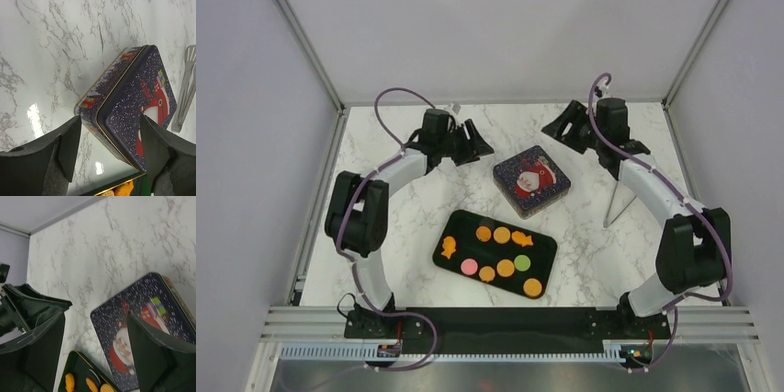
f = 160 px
Operator: What is the depth value of the surface at 115,187?
Robot: Looks like 31.8 centimetres.
Operator: How far does the camera sit from the tin located at 138,98?
Robot: 23.8 centimetres from the camera.
Operator: Compute the norm of the vector from the surface at 115,187 to the tin located at 138,98.
Robot: Estimated: 19.8 centimetres.
Operator: Determine whether the surface at 154,122 is positioned at a distance of less than 6.1 centimetres from the camera. (yes/no)
Robot: No
Operator: Where along the depth axis is the surface at 165,12, counting from the camera?
Robot: Estimated at 38.3 centimetres.
Operator: Nearer to camera: the surface at 129,79, or the surface at 172,126?
Robot: Looks like the surface at 129,79.
Operator: Give me the depth of the surface at 125,37.
Robot: Around 30.2 centimetres.
